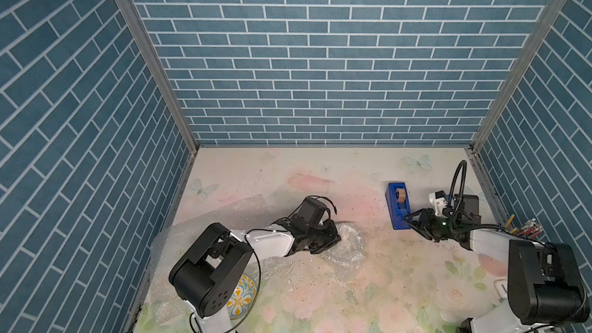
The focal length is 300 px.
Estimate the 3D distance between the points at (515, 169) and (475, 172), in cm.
15.8
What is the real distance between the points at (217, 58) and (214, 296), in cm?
78.5
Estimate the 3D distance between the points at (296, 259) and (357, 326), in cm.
25.7
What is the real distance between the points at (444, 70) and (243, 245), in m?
0.88
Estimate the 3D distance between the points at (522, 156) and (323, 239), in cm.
72.7
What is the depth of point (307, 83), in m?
1.05
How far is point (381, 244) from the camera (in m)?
0.97
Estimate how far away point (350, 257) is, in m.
0.86
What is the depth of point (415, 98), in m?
1.10
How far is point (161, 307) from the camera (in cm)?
82.8
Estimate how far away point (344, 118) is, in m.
1.17
